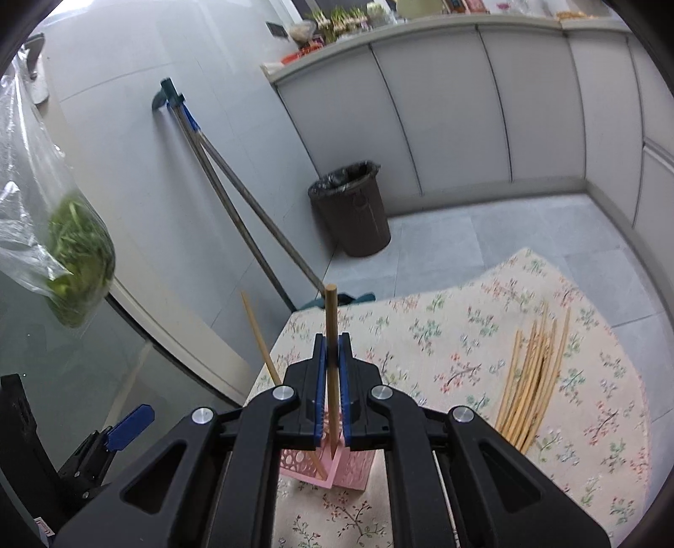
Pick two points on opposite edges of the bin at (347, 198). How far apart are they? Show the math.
Actual span: about 36.3 cm
Edges: (340, 168), (370, 255)
Span in pixels = sqrt((370 - 340)^2 + (255 - 168)^2) = 92 px
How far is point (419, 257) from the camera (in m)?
0.871
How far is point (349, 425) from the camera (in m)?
0.071
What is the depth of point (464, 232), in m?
0.861
